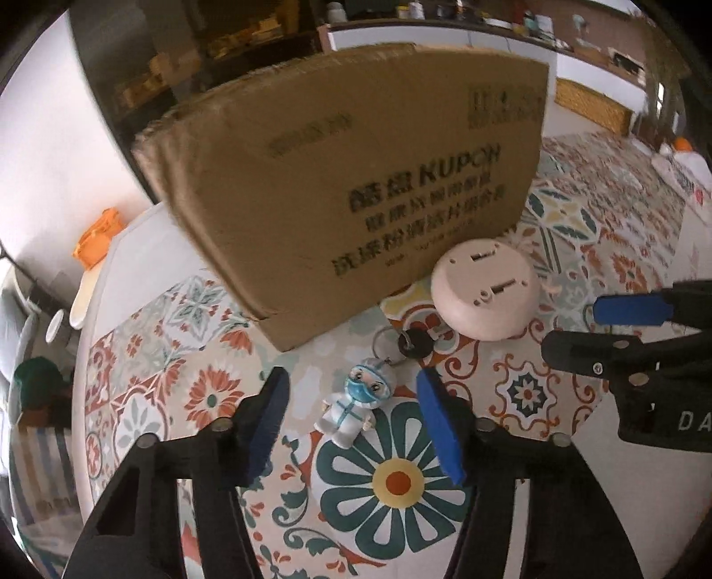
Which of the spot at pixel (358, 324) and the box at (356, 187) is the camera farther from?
The spot at pixel (358, 324)
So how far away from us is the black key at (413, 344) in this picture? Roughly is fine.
6in
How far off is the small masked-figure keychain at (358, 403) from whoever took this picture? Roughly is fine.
5in
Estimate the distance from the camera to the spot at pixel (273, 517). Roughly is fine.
5in
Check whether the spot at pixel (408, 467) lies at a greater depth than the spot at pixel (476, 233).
No
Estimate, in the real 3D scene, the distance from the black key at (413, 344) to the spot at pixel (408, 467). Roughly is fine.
3in
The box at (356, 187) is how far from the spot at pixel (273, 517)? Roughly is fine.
7in
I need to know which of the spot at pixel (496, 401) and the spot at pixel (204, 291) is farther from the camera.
The spot at pixel (204, 291)
